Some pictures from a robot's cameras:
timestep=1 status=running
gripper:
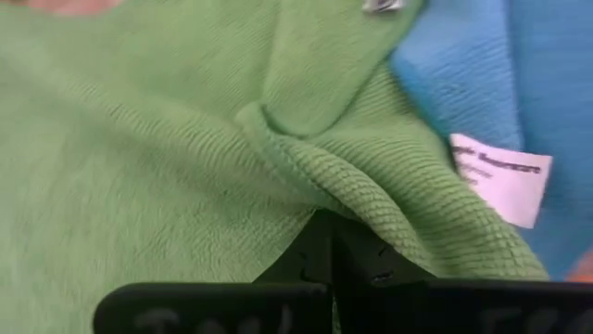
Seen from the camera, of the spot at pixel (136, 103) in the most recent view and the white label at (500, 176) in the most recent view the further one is the spot at pixel (136, 103) in the most recent view.
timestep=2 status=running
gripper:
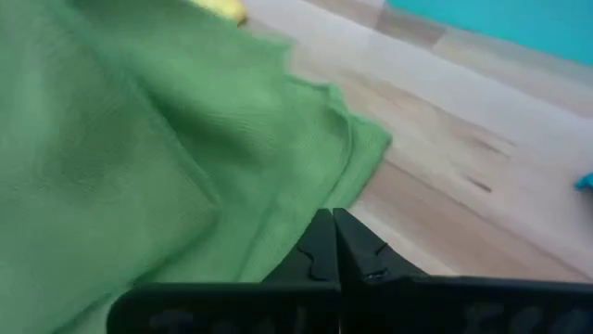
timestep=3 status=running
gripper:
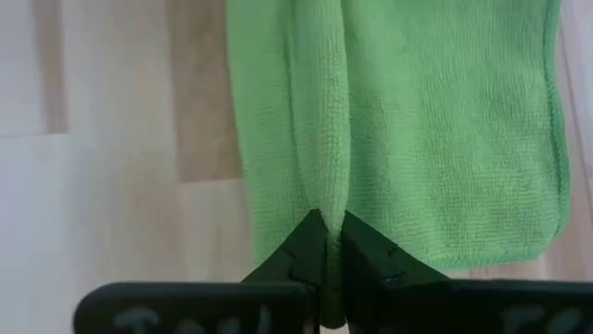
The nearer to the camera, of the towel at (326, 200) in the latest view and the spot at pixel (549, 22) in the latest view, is the towel at (326, 200) in the latest view.
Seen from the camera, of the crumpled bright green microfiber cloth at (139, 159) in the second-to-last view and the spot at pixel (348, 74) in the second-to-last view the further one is the spot at pixel (348, 74) in the second-to-last view.
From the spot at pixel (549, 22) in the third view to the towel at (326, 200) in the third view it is 15.0 cm.
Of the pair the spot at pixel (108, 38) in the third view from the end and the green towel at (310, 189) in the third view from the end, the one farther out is the spot at pixel (108, 38) in the third view from the end.
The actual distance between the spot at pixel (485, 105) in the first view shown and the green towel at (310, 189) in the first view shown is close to 6.5 cm.
